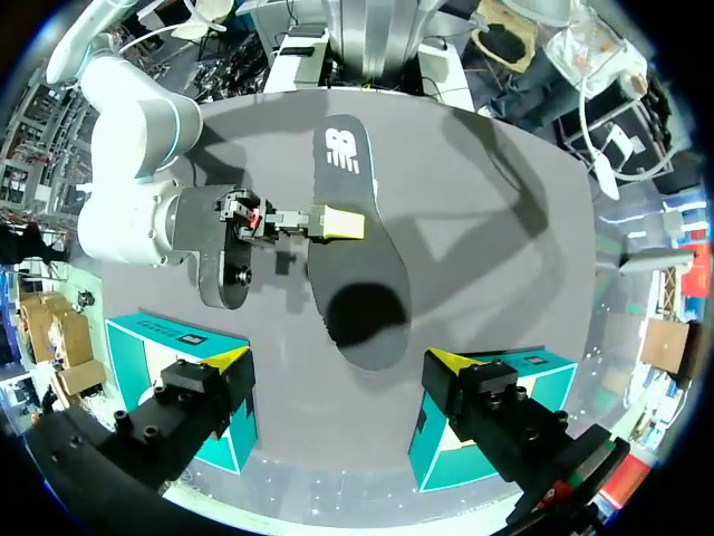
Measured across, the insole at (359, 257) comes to 77 mm.
